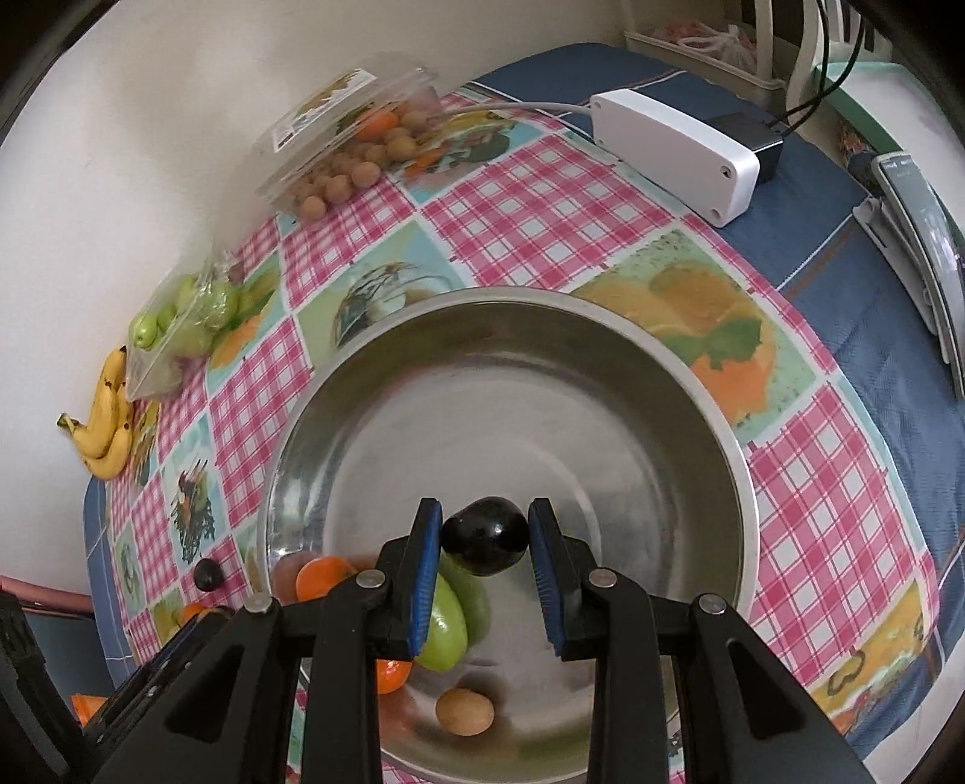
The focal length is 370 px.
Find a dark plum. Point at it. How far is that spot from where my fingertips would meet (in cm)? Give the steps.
Where the fingertips would meet: at (484, 516), depth ≈ 12.9 cm
Dark plum: at (485, 536), depth ≈ 10.4 cm
Ahead = object depth - fingertip depth = 10.4 - 12.9 = -2.5 cm
Right of the fingertips ≈ 0.0 cm
Down from the fingertips ≈ -0.1 cm
Total distance = sqrt(ahead^2 + right^2 + down^2) = sqrt((-2.5)^2 + 0.0^2 + (-0.1)^2) = 2.5 cm
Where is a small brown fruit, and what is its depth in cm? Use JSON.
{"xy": [464, 711], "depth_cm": 12.1}
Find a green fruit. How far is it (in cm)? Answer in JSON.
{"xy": [446, 624], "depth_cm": 13.0}
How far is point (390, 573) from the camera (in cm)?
8.2
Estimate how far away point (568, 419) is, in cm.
16.1
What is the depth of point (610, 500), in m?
0.147
